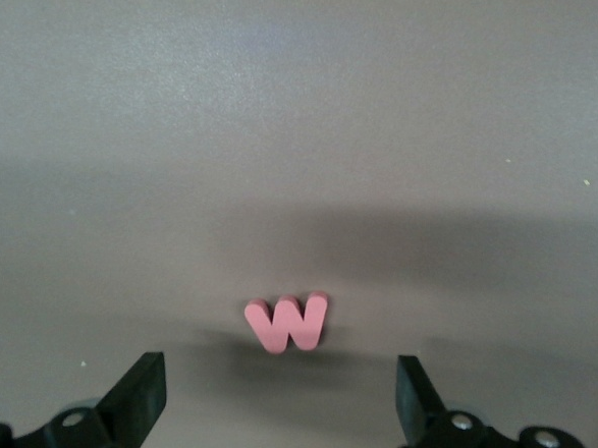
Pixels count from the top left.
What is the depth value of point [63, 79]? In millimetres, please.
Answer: 172
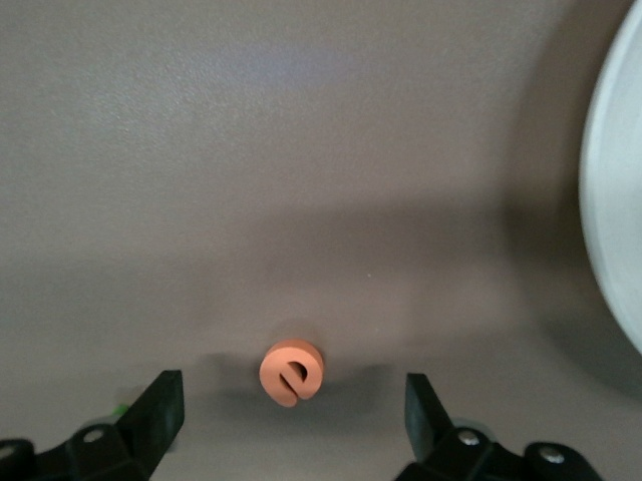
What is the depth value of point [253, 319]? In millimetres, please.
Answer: 162
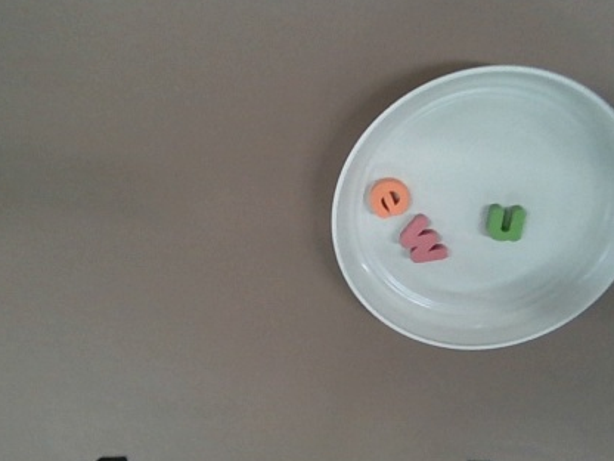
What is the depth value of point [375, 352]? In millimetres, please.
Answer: 445
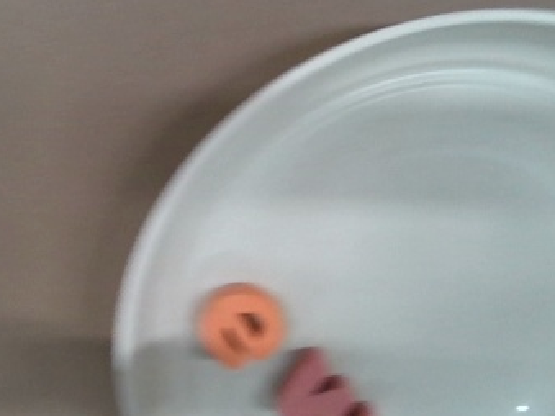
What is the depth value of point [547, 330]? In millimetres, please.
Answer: 217
